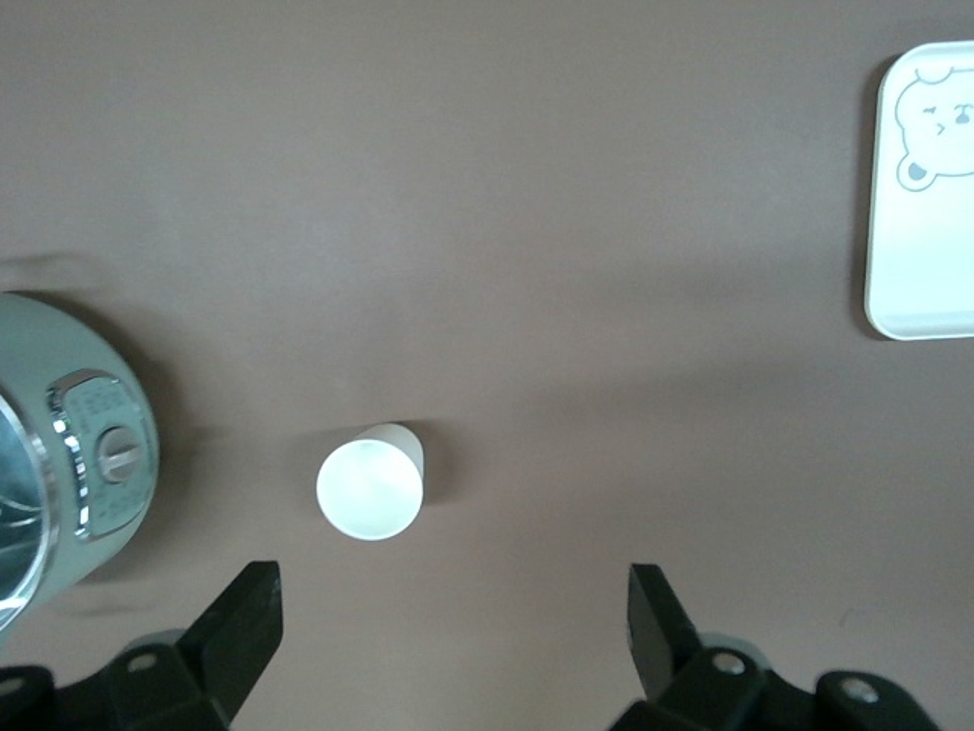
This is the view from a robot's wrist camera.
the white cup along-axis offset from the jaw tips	26.4 centimeters
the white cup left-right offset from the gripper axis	Left by 7.9 centimeters
